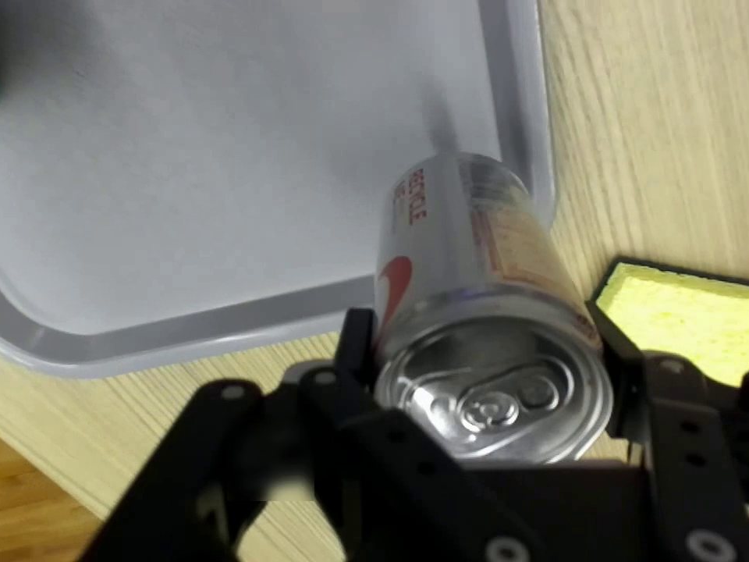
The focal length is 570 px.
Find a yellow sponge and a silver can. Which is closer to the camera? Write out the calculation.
Yellow sponge: at (743, 326), depth ≈ 28.4 cm
Silver can: at (493, 371), depth ≈ 13.3 cm
Comparison: 13.3 < 28.4
Closer to the camera: silver can
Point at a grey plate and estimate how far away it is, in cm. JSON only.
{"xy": [132, 225], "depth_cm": 27.9}
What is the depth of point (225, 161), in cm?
25.9
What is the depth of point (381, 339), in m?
0.141
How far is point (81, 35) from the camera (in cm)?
23.0
